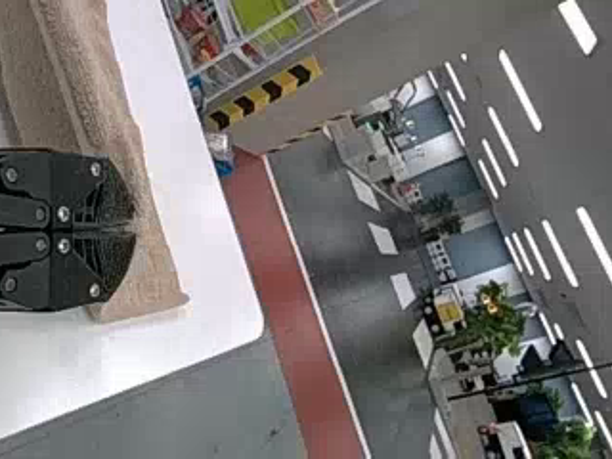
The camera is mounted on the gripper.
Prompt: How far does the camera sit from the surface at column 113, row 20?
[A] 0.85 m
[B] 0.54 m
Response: B

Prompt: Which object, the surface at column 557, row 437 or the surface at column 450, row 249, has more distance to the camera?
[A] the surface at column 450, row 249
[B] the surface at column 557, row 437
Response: A

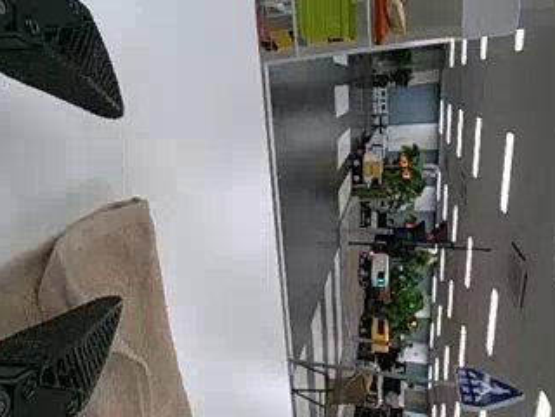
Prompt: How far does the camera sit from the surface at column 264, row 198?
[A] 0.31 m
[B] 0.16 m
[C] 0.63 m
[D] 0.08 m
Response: C

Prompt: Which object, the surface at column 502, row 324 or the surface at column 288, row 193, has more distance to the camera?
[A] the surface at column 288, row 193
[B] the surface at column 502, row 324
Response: B

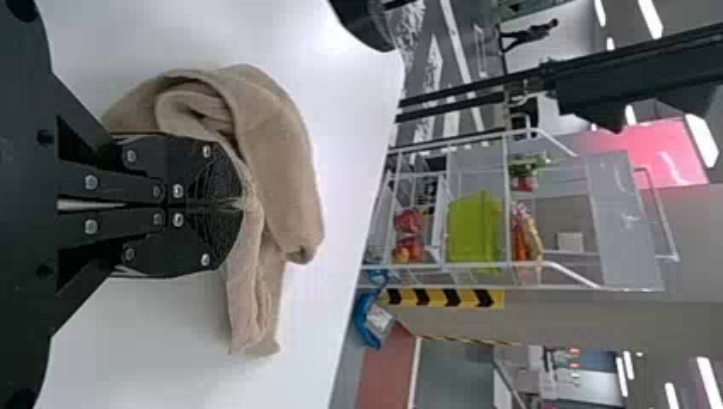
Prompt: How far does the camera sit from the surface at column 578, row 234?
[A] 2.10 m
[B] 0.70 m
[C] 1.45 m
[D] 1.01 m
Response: A

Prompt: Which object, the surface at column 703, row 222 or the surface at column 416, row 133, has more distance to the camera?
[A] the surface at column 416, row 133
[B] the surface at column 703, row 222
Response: A

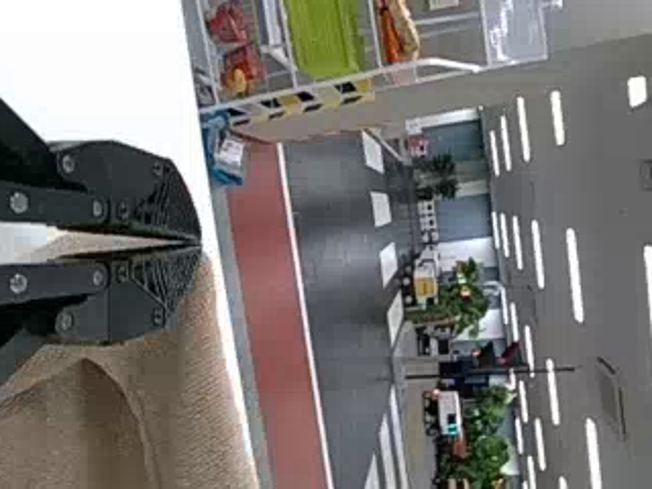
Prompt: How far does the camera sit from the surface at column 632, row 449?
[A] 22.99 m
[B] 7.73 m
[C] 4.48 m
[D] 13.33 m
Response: C

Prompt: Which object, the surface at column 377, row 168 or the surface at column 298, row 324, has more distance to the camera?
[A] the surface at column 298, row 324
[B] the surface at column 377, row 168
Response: B

